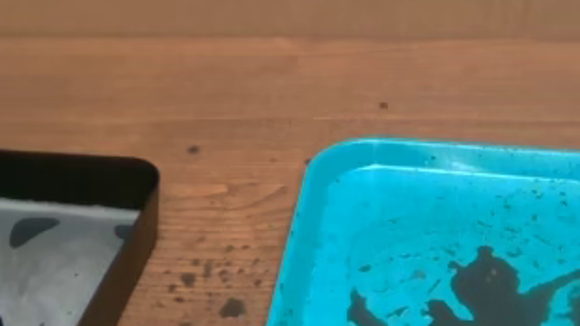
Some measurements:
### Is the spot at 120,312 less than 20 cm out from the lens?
Nope

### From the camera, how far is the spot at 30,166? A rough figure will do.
37 cm

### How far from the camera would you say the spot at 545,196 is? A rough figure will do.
38 cm

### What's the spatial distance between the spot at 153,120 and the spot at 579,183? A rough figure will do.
31 cm

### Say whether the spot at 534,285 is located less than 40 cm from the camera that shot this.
Yep

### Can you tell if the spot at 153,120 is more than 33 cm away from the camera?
Yep

